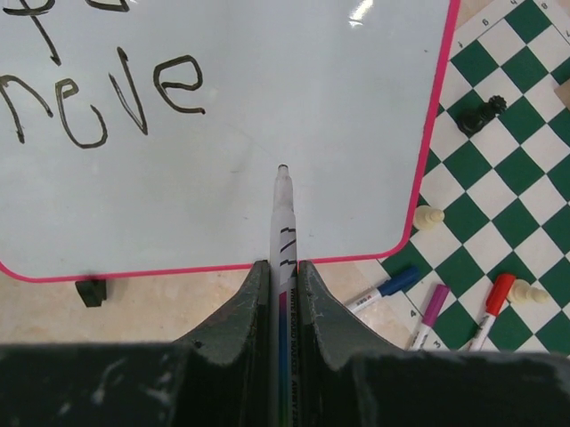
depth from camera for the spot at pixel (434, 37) about 22.0 cm
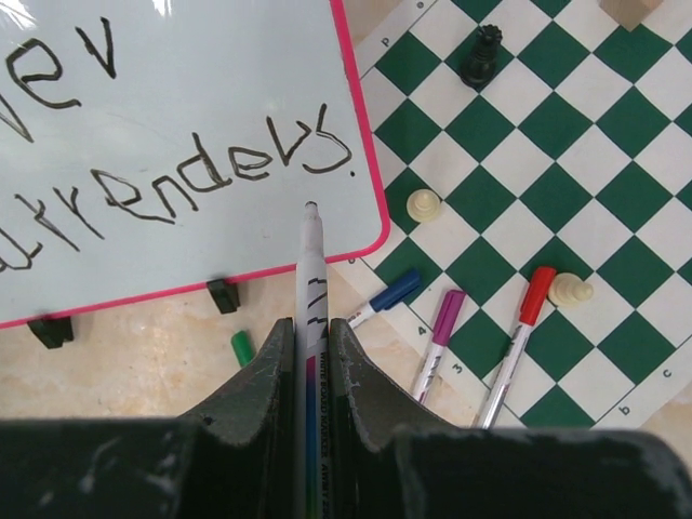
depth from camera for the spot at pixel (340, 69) about 24.2 cm
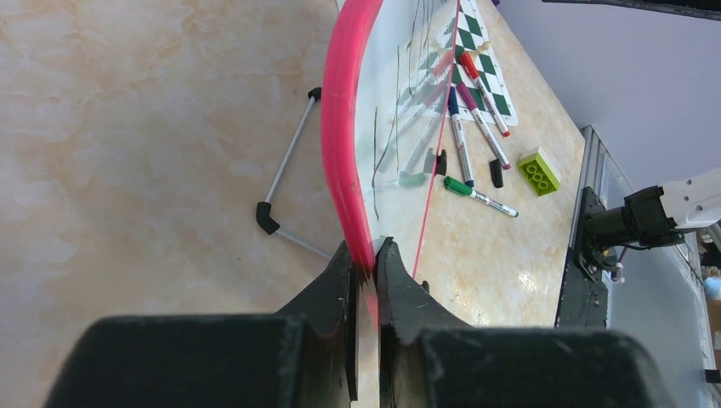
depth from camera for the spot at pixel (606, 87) about 77.0 cm
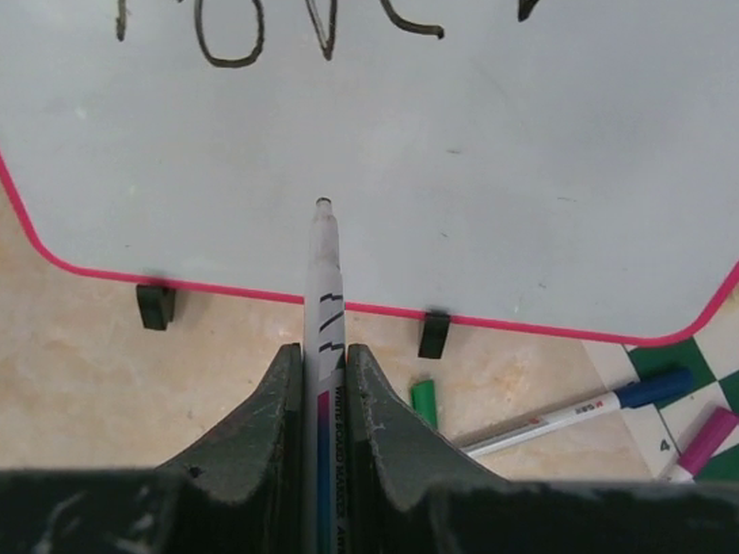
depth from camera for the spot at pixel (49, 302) about 33.8 cm
